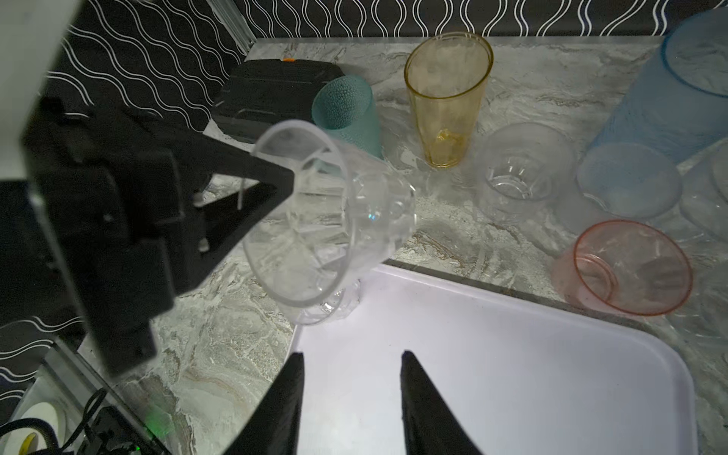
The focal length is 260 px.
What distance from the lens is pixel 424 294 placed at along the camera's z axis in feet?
1.038

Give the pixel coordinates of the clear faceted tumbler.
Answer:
[327,221]

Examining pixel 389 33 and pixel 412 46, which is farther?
pixel 389 33

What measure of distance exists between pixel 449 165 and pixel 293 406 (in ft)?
1.175

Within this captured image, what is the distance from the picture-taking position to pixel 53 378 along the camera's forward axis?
0.443 m

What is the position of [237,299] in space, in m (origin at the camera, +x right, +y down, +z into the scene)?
(-0.178, 0.110, 0.393)

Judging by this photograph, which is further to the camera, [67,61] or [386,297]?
[67,61]

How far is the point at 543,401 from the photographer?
0.250m

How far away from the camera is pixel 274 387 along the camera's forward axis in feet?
0.236

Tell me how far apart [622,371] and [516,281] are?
4.29 inches

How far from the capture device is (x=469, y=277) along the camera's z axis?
1.021 feet

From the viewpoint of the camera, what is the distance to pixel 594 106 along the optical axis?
1.122ft

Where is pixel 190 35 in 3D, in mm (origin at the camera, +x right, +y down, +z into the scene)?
(-378, -407, 591)

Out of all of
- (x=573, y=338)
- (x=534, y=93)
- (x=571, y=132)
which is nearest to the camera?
(x=573, y=338)

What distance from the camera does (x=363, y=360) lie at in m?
0.310

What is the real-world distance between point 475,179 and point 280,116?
310mm

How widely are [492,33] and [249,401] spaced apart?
0.676m

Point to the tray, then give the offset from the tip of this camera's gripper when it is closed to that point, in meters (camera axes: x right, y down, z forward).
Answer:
(512, 374), offset (0.164, 0.096, 0.170)

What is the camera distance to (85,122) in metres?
0.085
